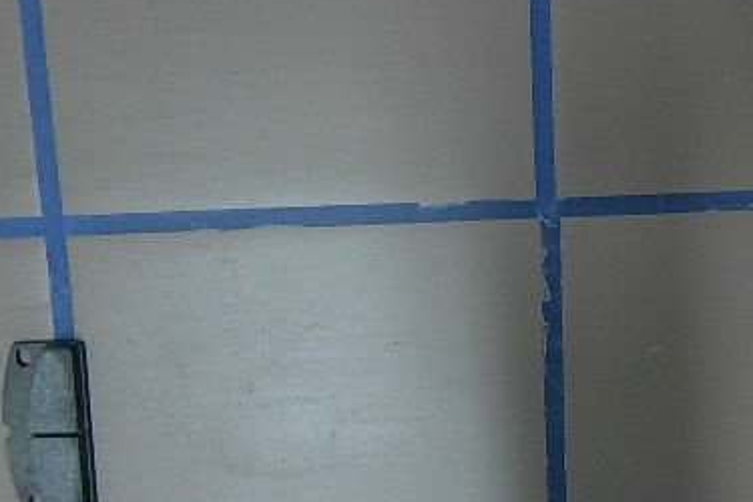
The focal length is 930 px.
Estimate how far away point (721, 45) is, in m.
0.46
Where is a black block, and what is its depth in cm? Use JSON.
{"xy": [51, 426], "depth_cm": 45.6}
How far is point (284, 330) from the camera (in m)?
0.46
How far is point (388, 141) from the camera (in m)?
0.45
